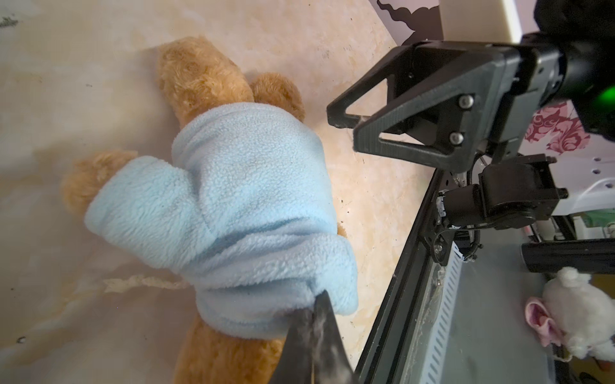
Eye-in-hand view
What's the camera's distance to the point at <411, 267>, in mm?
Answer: About 323 millimeters.
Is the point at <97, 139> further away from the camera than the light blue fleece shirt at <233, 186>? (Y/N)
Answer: Y.
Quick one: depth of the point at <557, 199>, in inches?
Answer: The camera is 10.4 inches from the point at <557, 199>.
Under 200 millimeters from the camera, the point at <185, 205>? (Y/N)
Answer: Y.
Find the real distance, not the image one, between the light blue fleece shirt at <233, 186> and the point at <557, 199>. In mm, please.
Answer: They're about 376 millimeters apart.
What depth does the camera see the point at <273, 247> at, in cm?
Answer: 9.7 centimeters.
